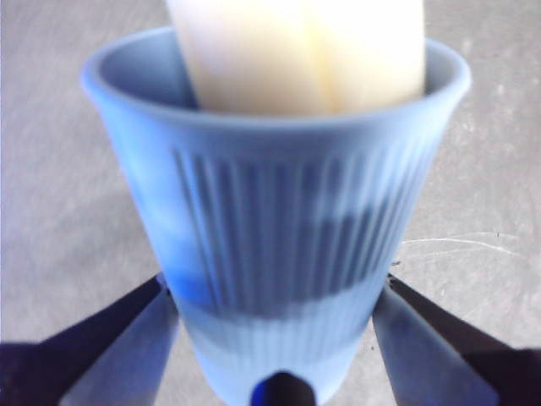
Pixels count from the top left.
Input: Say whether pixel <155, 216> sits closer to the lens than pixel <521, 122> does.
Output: Yes
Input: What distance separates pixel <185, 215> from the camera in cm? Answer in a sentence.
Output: Pixel <185, 215> is at a depth of 6.9 cm.
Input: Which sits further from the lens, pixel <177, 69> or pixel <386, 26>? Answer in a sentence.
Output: Of pixel <386, 26> and pixel <177, 69>, the more distant from the viewpoint is pixel <386, 26>.
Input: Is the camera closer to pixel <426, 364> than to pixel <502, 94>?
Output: Yes
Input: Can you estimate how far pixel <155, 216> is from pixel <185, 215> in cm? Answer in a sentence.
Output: In the real scene, pixel <185, 215> and pixel <155, 216> are separated by 0.9 cm, point to point.
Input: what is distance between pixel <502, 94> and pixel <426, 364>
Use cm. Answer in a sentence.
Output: Going straight from pixel <502, 94> to pixel <426, 364> covers 40.4 cm.
